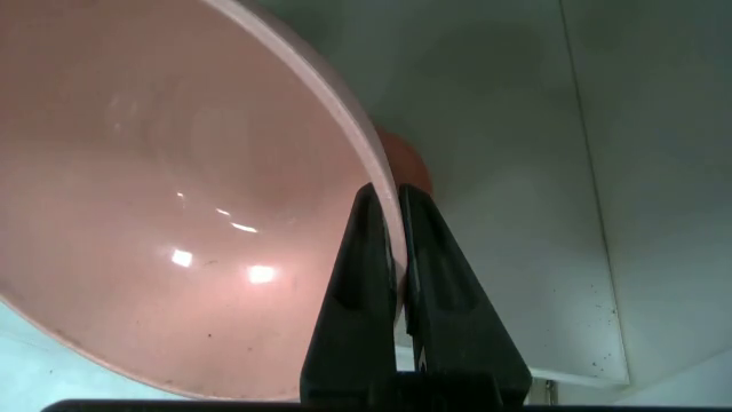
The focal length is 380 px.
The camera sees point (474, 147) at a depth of 35 centimeters.
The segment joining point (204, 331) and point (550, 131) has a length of 34 centimeters.
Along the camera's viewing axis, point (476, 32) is 48 centimeters out.
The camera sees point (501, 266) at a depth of 27 centimeters.
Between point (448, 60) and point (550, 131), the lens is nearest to point (550, 131).
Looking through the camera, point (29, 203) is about 14 centimeters away.
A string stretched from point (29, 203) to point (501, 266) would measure 26 centimeters.
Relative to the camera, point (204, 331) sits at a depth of 15 centimeters.
